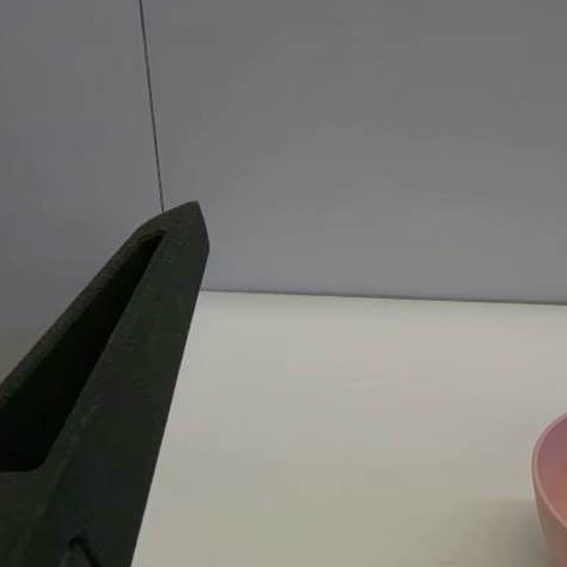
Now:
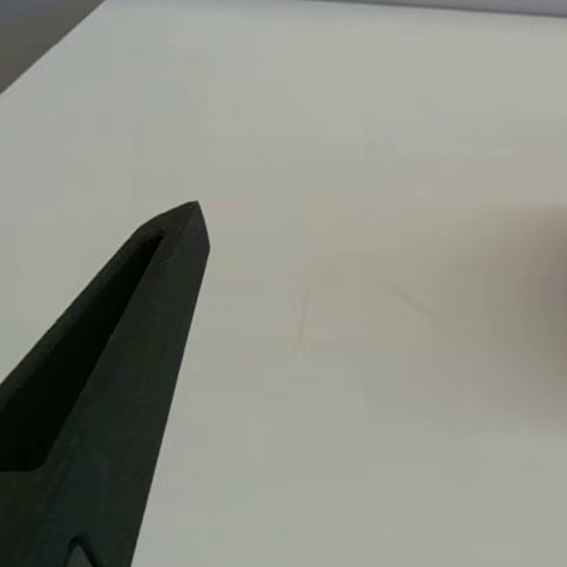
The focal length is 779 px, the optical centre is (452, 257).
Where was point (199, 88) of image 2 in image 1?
[236, 395]
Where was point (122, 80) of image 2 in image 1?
[175, 389]
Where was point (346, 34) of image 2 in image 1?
[350, 332]
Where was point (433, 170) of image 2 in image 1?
[420, 469]
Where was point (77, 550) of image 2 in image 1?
on the gripper
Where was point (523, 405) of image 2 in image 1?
out of view
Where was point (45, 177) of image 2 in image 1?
hidden
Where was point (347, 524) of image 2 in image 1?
out of view
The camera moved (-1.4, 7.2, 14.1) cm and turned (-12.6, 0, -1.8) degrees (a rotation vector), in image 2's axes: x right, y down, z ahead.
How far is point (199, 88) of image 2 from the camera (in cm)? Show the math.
Match in image 1: (236, 395)
Lens distortion: small
With the camera's turn undone = (236, 395) rotated by (12.6, 0, 1.8) degrees = (237, 216)
Shift in y = 216 - 88 = 128 px
Pixels from centre = 216 - 257 = -41 px
Depth = (focal length * move down - pixels from centre * move ahead) / shift = (779 * 7.2 - (-41) * 14.1) / 128 = (5608.8 - (-578.1)) / 128 = 6186.9 / 128 = 48.3 cm
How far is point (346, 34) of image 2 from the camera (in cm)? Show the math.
Match in image 1: (350, 332)
Lens distortion: small
With the camera's turn undone = (350, 332) rotated by (12.6, 0, 1.8) degrees = (350, 157)
Shift in y = 157 - 34 = 123 px
Pixels from centre = 157 - 257 = -100 px
Depth = (focal length * move down - pixels from centre * move ahead) / shift = (779 * 7.2 - (-100) * 14.1) / 123 = (5608.8 - (-1410)) / 123 = 7018.8 / 123 = 57.1 cm
